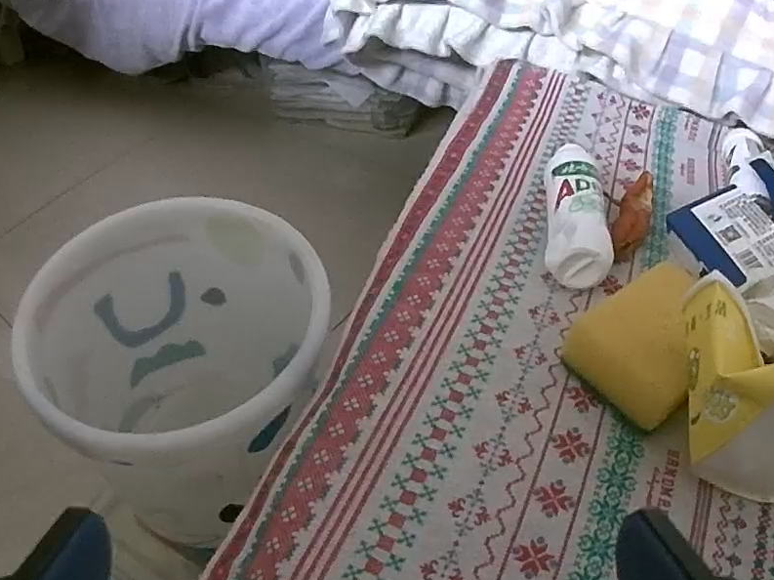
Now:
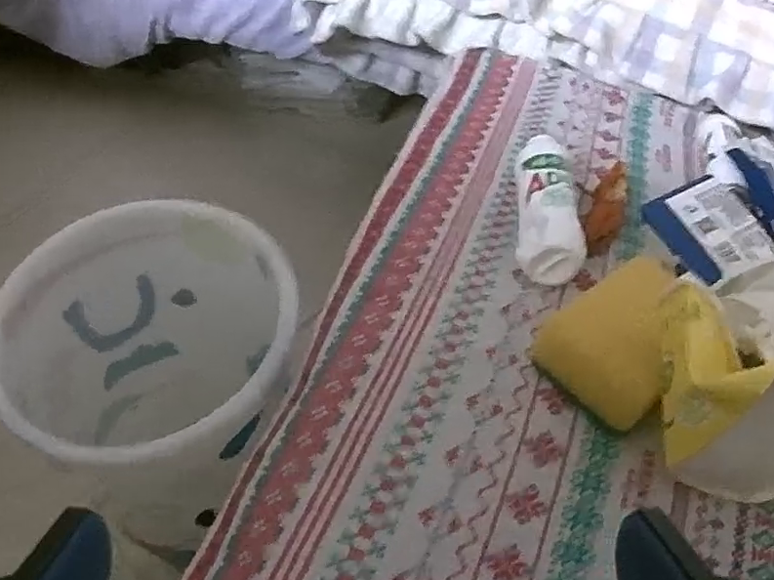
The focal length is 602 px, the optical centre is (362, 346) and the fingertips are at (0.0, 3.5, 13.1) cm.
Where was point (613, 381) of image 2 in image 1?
[639, 381]
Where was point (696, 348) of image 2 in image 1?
[721, 343]
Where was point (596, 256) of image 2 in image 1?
[622, 262]
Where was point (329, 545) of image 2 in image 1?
[359, 532]
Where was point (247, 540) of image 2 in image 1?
[276, 527]
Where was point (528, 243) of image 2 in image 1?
[557, 248]
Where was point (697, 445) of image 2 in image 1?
[719, 442]
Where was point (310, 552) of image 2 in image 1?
[340, 539]
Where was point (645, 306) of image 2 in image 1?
[669, 311]
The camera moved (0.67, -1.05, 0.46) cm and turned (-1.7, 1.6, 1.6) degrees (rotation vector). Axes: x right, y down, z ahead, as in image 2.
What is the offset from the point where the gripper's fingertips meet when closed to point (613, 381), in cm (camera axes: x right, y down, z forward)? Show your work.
Same point in image 1: (639, 381)
Lens distortion: noticeable, but triangulation still works here
Without the rotation = (639, 381) rotated by (1.7, -1.6, -1.6) degrees = (619, 355)
Parallax in y = 355 - 381 = -26 px
Pixels from centre = 355 - 346 = 9 px
Depth = (focal length · move down - pixels from centre · move ahead) / parallax = (602 · (-1.05) - 9 · 0.46) / (-26) = (-632.1 - 4.14) / (-26) = -636.24 / (-26) = 24.5 cm
Right of the camera ≈ 10.9 cm
Down from the camera ≈ 1.5 cm
Offset = (right, down, depth) - fingertips = (10.9, 1.5, 24.5) - (0.0, 3.5, 13.1) = (10.9, -2.0, 11.4) cm
Between the fingers? no
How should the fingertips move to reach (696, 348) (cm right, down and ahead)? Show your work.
Same point in image 1: (721, 343)
Lens distortion: noticeable, but triangulation still works here
Without the rotation = (721, 343) rotated by (1.7, -1.6, -1.6) degrees = (698, 316)
Parallax in y = 316 - 348 = -32 px
Pixels from centre = 316 - 346 = -30 px
Depth = (focal length · move down - pixels from centre · move ahead) / parallax = (602 · (-1.05) - (-30) · 0.46) / (-32) = (-632.1 - (-13.8)) / (-32) = -618.3 / (-32) = 19.3 cm
Right of the camera ≈ 12.0 cm
Down from the camera ≈ 0.0 cm
Offset = (right, down, depth) - fingertips = (12.0, 0.0, 19.3) - (0.0, 3.5, 13.1) = (12.0, -3.5, 6.2) cm
Between the fingers? no
